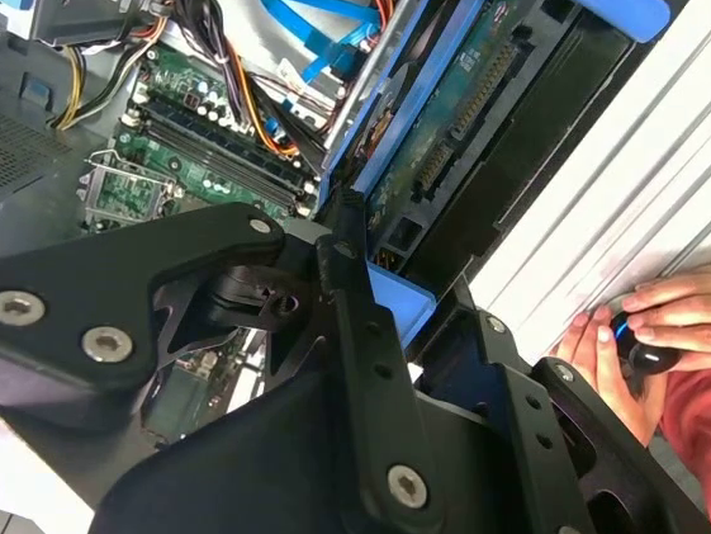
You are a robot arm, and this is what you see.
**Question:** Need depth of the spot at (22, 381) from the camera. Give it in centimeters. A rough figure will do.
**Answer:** 6 centimeters

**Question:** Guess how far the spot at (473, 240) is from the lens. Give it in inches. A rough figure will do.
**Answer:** 5 inches

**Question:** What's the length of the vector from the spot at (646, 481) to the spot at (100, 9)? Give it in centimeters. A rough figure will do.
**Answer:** 34 centimeters

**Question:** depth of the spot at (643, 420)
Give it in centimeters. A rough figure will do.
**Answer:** 49 centimeters

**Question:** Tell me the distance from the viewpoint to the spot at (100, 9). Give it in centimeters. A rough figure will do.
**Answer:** 29 centimeters

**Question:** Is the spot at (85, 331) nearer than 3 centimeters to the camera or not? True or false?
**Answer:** false

